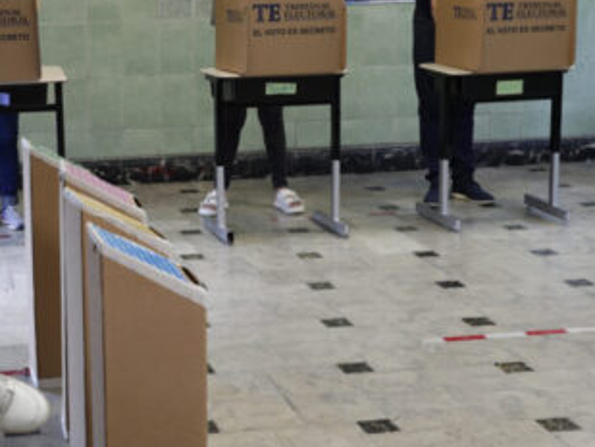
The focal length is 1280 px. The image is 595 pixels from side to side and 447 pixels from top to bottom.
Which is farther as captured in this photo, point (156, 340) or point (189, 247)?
point (189, 247)

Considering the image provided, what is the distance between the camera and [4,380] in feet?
8.52

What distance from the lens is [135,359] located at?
2.72 m

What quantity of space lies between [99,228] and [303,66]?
350 cm

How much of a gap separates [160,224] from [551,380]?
291 centimetres

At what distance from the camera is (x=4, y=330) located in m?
4.79

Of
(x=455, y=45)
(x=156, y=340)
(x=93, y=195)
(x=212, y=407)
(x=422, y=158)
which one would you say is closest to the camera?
(x=156, y=340)

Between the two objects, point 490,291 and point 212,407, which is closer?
point 212,407

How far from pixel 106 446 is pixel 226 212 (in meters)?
4.24

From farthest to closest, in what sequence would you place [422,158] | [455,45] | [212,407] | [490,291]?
[422,158]
[455,45]
[490,291]
[212,407]

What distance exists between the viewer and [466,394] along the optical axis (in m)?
4.17

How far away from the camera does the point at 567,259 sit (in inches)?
236

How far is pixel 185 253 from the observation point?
19.9ft

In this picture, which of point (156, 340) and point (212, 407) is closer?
point (156, 340)

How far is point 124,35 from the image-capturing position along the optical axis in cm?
765

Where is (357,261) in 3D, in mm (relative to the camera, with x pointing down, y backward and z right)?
(174, -5954, 271)

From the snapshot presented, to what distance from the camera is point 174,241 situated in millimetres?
6342

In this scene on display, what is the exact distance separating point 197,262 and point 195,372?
3.11 m

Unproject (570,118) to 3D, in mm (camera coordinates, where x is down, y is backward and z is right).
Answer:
(-679, -8580, 1763)

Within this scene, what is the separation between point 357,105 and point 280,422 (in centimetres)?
451

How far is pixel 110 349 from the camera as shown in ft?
8.84

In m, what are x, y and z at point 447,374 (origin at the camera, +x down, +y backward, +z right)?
(0.51, -4.35, 0.50)

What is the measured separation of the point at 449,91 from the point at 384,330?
2.09 metres
